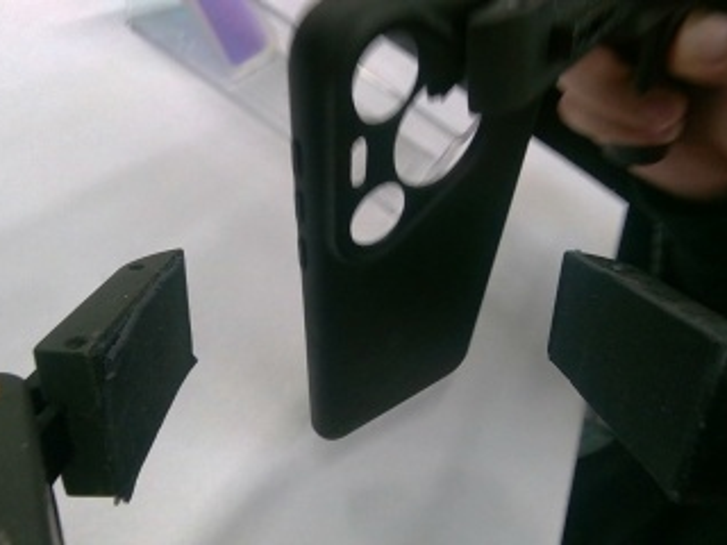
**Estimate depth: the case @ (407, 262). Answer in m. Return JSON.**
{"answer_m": 0.148}

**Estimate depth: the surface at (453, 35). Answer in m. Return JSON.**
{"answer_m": 0.110}

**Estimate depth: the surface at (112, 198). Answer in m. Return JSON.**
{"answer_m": 0.251}

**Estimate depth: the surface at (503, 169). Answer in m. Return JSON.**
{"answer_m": 0.152}

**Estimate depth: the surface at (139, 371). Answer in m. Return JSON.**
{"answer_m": 0.076}

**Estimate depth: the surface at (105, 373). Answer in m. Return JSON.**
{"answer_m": 0.066}

